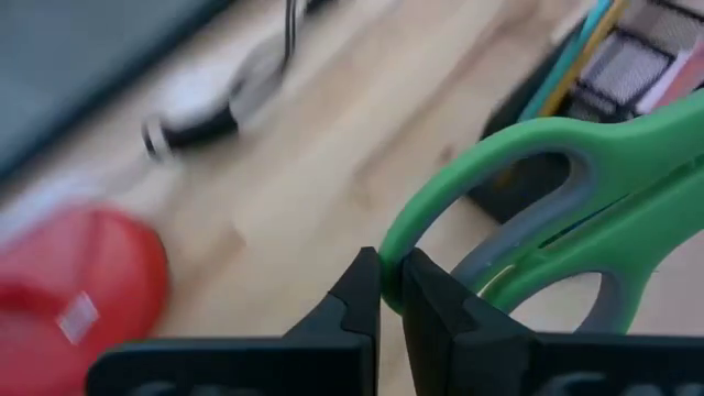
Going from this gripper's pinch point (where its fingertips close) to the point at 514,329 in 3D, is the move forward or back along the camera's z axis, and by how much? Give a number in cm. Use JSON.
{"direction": "back", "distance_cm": 5.0}

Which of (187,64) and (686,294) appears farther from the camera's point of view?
(187,64)

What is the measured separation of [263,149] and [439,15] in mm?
217

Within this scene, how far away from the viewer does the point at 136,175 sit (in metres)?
0.31

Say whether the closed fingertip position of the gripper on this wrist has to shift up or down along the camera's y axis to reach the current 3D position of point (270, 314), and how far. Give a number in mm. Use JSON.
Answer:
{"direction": "down", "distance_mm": 63}

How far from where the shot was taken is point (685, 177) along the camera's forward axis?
0.09 m

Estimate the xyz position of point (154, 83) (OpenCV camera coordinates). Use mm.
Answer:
(-193, -114, 339)

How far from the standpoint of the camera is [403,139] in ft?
1.00

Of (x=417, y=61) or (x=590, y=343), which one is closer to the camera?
(x=590, y=343)

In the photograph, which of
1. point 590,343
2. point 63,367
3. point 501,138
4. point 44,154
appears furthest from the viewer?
point 44,154

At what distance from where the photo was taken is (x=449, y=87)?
0.32m

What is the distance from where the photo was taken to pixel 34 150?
321mm

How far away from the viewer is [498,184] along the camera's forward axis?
26.5cm

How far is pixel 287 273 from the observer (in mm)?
271

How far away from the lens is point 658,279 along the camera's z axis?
0.25m

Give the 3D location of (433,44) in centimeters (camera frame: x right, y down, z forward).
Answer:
(7.5, -15.0, 33.7)

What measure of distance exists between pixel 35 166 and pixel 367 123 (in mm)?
300

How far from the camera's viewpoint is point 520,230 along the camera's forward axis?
97 mm

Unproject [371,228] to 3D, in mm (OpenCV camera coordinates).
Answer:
(13, 21, 279)

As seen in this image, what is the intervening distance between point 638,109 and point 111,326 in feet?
1.41

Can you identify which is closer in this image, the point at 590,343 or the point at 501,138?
the point at 590,343

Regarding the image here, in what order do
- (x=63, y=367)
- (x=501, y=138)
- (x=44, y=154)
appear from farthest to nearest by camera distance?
(x=44, y=154) → (x=63, y=367) → (x=501, y=138)

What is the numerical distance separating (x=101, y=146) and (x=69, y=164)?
3.1cm

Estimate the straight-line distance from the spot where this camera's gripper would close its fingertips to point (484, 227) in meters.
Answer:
0.19

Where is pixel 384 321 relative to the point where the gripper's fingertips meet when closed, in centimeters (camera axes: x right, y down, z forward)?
(1.1, 6.6, 14.2)

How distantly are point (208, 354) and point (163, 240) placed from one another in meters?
0.29

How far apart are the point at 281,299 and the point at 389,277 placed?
189mm
